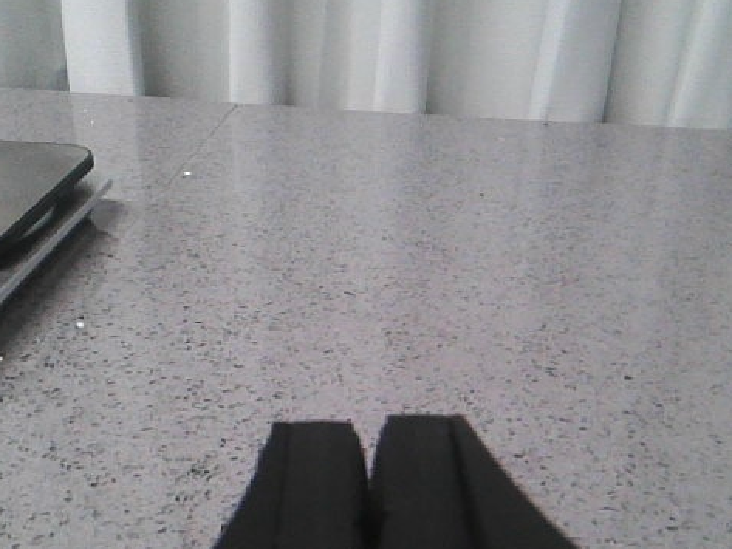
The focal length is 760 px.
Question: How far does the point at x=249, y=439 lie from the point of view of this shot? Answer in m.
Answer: 0.259

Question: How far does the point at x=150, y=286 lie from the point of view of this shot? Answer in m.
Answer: 0.357

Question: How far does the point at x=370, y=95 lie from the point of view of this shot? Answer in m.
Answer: 0.704

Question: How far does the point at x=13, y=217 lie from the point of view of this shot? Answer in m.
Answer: 0.331

